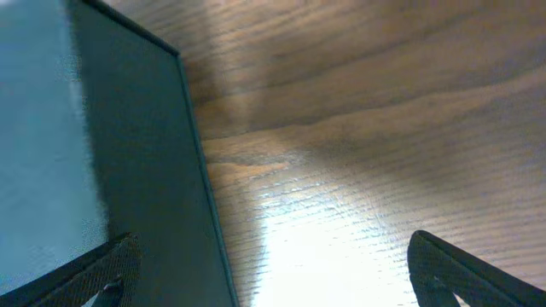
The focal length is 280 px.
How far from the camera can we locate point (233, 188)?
171 millimetres

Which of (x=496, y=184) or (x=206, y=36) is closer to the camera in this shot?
(x=496, y=184)

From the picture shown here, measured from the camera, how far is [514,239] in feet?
0.446

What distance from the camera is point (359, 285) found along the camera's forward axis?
15.3 centimetres

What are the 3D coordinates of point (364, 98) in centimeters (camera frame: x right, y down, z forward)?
(5.2, -3.0, 15.3)

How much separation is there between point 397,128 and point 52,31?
0.158m

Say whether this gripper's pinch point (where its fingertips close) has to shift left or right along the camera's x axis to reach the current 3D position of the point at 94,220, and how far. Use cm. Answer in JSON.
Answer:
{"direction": "left", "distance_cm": 6.1}

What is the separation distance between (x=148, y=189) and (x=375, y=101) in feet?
0.404

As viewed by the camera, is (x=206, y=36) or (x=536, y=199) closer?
(x=536, y=199)

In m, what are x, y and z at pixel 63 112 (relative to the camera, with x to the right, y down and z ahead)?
(-0.075, -0.015, 0.099)

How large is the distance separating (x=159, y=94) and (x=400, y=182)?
137 millimetres

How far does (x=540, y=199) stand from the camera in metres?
0.133

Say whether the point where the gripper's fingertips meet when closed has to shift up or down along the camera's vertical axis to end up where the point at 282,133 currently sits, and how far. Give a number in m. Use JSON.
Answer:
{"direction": "up", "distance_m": 0.046}

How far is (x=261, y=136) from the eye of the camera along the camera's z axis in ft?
0.547

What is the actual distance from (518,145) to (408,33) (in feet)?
0.257

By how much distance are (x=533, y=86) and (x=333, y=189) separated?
0.110m

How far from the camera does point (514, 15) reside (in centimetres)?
13.6

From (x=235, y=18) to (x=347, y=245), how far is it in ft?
0.494

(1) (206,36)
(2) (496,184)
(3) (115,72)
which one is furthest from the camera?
(1) (206,36)

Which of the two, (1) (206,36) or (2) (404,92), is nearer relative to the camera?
(2) (404,92)

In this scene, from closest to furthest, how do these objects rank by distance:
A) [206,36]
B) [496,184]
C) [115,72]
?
[115,72], [496,184], [206,36]

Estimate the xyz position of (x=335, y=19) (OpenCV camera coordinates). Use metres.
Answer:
(0.037, -0.076, 0.156)

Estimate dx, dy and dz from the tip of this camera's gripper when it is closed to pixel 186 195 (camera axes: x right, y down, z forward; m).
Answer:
(-0.045, -0.012, 0.053)

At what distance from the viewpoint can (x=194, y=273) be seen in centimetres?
13.7

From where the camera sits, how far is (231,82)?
171 mm

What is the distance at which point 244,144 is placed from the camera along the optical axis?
0.169 metres

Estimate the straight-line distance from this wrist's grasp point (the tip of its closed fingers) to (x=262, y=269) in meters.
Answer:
0.081
